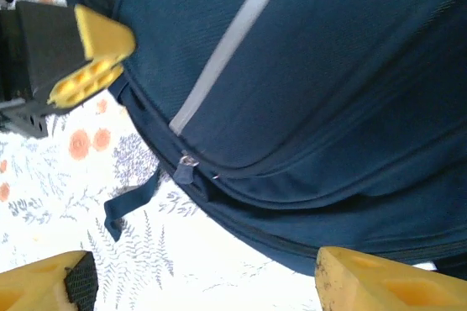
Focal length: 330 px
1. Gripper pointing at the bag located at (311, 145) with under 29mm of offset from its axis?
Nope
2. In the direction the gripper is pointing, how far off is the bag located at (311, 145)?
6.0cm
